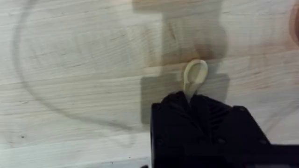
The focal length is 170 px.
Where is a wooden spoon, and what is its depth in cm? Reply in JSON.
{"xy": [193, 78], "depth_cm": 18.9}
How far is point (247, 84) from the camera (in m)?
0.207
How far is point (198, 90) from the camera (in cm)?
20.8
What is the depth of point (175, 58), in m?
0.190
